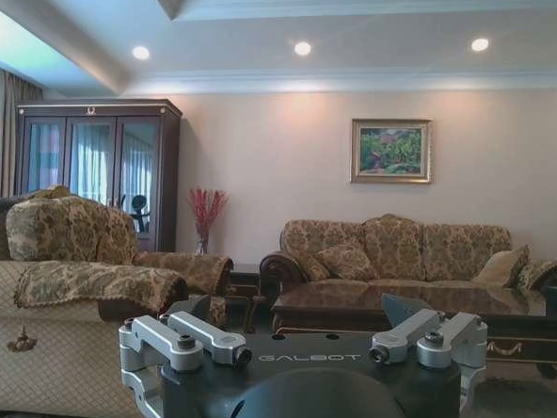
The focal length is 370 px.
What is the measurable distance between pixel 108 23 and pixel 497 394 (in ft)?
11.74

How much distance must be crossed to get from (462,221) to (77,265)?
126.33 inches

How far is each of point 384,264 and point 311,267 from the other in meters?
0.75

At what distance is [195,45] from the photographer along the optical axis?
3.23 m

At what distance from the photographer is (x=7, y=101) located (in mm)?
3474

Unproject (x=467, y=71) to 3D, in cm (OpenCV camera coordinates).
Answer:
(179.7, -131.4, 354.1)

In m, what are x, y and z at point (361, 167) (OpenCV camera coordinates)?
(0.796, -0.399, 3.571)

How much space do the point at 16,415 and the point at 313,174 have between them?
9.213 feet

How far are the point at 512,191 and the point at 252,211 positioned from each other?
7.997ft

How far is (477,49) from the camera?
3176mm

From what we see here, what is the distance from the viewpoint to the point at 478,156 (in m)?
3.48

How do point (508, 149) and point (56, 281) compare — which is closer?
point (56, 281)

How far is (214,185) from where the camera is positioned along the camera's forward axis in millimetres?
3688

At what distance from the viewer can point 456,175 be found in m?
3.48

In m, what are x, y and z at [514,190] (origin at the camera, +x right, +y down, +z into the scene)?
(2.183, -0.169, 3.418)

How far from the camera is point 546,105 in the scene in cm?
345.3

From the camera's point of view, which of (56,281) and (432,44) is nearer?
(56,281)

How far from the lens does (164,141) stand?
3.38 m

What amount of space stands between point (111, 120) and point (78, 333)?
97.40 inches

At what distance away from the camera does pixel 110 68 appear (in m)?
3.64
